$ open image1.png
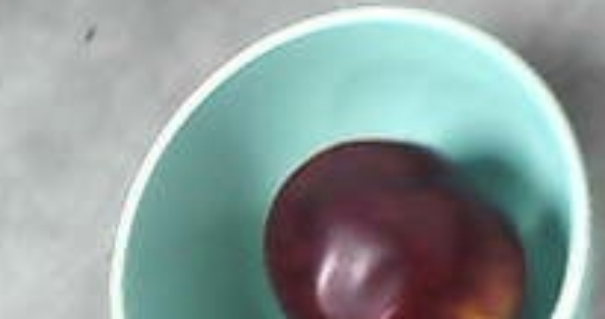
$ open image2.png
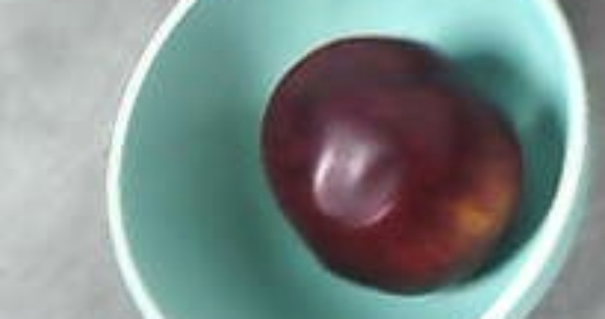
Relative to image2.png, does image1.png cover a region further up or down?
Up.

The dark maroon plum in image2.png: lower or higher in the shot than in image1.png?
Higher.

